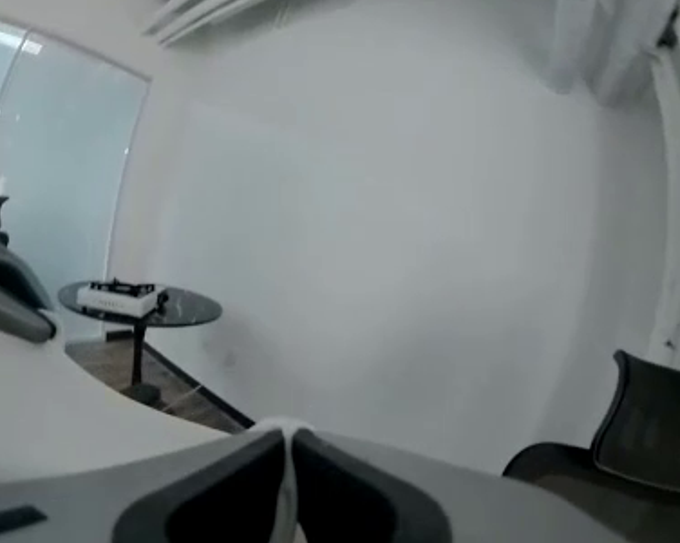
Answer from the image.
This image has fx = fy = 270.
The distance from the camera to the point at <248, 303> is 1.49 m.
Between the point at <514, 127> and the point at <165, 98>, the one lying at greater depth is the point at <165, 98>.
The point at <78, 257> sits 1.55 m from the camera.
